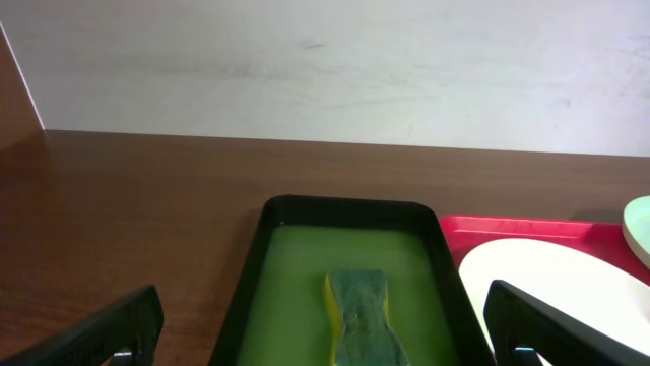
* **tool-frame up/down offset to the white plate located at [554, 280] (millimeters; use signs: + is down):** 160
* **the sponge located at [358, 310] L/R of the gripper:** right
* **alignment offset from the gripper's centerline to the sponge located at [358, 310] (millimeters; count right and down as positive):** 26, 133
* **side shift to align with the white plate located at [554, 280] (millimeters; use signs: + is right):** 231
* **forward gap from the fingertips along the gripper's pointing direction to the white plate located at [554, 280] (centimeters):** 18.3
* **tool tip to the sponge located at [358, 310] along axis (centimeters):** 11.9
